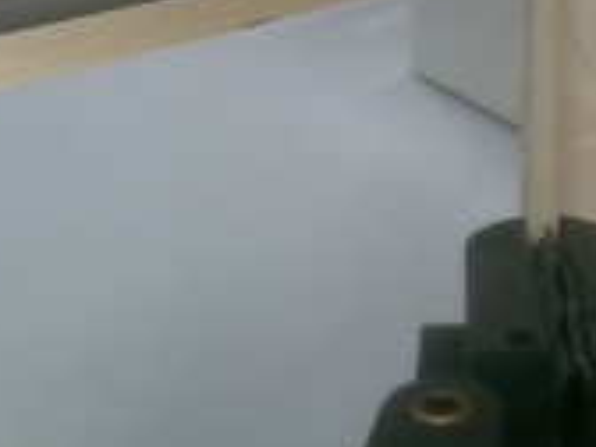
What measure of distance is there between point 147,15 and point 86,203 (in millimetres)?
215

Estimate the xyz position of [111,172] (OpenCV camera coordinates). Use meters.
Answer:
(-0.074, -0.021, 0.340)

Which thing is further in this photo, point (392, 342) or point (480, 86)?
point (480, 86)

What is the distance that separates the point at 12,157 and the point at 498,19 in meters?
0.213

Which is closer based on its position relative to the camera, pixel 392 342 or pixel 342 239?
pixel 392 342

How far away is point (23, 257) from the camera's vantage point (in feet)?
0.989

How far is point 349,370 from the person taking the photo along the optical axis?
25.3 cm

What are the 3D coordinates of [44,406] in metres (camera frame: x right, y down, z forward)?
(-0.073, 0.054, 0.249)

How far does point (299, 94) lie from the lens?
1.280 feet

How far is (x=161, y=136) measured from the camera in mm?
360

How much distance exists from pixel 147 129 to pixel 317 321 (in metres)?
0.141

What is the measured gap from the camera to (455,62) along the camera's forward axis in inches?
14.52

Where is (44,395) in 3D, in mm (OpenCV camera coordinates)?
(-74, 52, 252)

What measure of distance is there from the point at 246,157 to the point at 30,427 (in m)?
0.147

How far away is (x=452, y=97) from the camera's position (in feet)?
1.272

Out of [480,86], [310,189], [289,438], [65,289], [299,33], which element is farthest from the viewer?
[299,33]

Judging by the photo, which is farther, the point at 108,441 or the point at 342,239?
the point at 342,239

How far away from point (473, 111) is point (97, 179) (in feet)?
0.571

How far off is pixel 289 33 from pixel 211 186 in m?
0.146

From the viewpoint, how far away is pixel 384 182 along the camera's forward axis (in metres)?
0.332

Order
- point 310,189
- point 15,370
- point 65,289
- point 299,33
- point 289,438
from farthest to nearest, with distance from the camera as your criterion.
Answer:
point 299,33
point 310,189
point 65,289
point 15,370
point 289,438

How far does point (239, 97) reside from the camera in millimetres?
387

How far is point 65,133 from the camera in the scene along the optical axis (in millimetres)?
363
